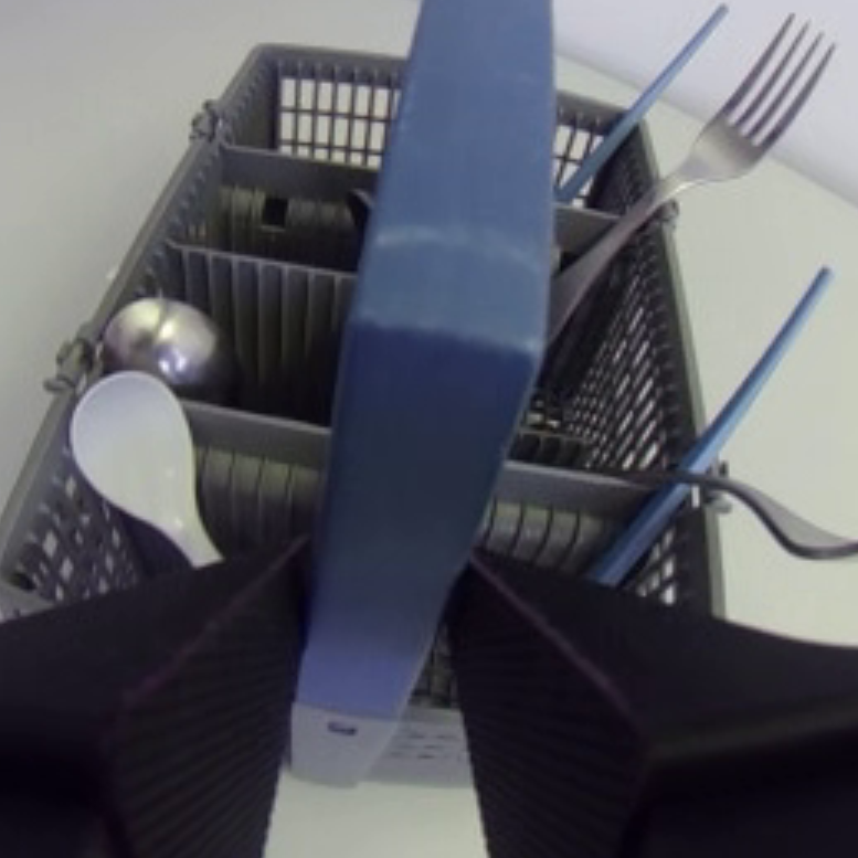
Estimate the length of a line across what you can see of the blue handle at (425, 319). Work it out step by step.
Real size ≈ 1.7 cm
Edges: (349, 303), (546, 346)
Apparent size = √((546 - 349)² + (346 - 303)²) = 202 px
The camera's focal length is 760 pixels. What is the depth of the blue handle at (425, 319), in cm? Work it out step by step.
Depth = focal length · real size / apparent size = 760 · 1.7 / 202 = 6.4 cm
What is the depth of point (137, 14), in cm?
52.0
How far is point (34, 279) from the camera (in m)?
0.335
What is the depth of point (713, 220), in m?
0.428
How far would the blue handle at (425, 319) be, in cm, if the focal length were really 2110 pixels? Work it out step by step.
Depth = focal length · real size / apparent size = 2110 · 1.7 / 202 = 17.8 cm
